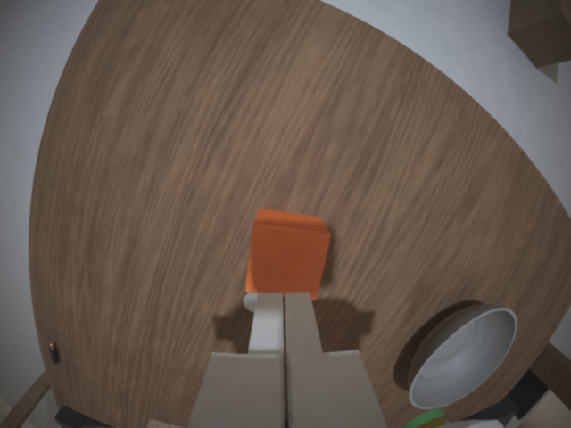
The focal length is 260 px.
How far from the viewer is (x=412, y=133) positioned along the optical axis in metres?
0.157

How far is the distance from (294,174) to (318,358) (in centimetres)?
11.6

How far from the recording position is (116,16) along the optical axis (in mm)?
127

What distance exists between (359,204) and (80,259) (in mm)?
232

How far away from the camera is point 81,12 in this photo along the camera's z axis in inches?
23.19

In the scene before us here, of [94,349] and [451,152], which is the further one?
[94,349]

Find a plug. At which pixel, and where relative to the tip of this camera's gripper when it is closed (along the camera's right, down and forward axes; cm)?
(53, 353), offset (-28.5, 12.7, 7.3)

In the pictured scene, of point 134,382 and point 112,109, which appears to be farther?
point 134,382

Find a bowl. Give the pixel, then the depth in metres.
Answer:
(460, 355), 0.200 metres

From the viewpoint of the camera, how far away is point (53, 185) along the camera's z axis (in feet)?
0.508

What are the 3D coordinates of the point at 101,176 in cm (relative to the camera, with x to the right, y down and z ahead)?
(-13.8, -2.8, 15.6)

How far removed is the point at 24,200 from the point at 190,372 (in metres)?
1.291

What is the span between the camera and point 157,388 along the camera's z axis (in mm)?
205

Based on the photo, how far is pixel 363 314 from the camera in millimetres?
187

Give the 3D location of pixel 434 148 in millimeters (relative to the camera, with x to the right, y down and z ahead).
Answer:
(107, -47, 159)

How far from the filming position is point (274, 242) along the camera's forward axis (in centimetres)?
12.9

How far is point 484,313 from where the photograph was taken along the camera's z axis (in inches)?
5.71

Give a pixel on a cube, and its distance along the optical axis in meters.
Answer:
(286, 253), 0.130 meters

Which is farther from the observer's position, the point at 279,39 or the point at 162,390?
the point at 162,390

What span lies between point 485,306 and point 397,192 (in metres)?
0.124
